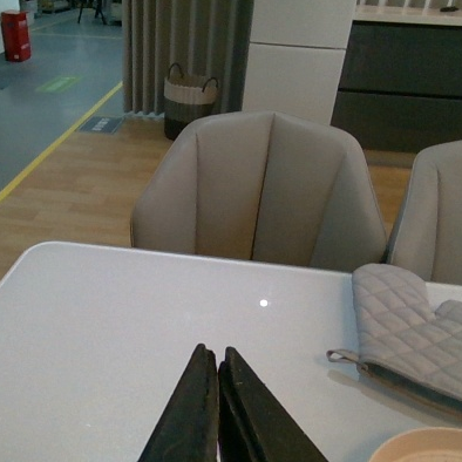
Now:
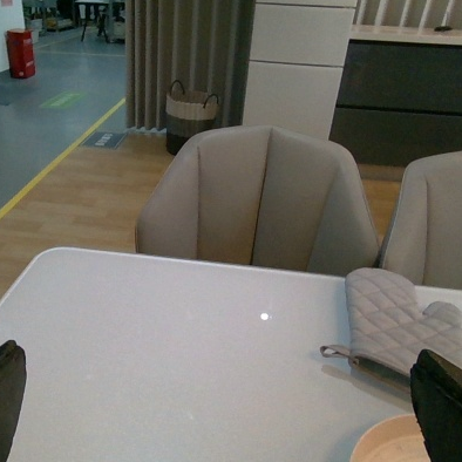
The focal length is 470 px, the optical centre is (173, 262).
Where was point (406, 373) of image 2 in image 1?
[419, 381]
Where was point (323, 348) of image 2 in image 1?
[329, 353]
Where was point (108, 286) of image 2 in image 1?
[101, 283]
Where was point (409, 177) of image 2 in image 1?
[420, 166]
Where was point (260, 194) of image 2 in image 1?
[262, 184]
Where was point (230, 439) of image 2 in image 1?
hidden
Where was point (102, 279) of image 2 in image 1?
[95, 276]
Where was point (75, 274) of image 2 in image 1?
[66, 271]
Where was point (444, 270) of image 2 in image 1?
[454, 264]
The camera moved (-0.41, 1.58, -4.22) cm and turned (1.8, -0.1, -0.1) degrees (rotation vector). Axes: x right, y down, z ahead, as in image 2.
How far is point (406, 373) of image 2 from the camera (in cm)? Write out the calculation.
Match in image 1: (419, 381)
Lens distortion: small
Corrected for the turn = (419, 381) rotated by (-1.8, 0.1, 0.1) degrees = (422, 397)
Disparity in y = 397 − 373 = 24 px
Pixels from centre = 397 − 262 = 135 px
Depth = (focal length × move down − pixels from centre × move ahead) / disparity = (470 × 1.58 − 135 × (-4.22)) / 24 = (742.6 − (-569.7)) / 24 = 1312.3 / 24 = 54.7 cm
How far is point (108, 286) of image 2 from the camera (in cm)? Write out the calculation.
Match in image 1: (101, 283)
Lens distortion: small
Corrected for the turn = (101, 283) rotated by (-1.8, 0.1, 0.1) degrees = (102, 298)
Disparity in y = 298 − 286 = 12 px
Pixels from centre = 298 − 262 = 36 px
Depth = (focal length × move down − pixels from centre × move ahead) / disparity = (470 × 1.58 − 36 × (-4.22)) / 12 = (742.6 − (-151.92)) / 12 = 894.52 / 12 = 74.5 cm
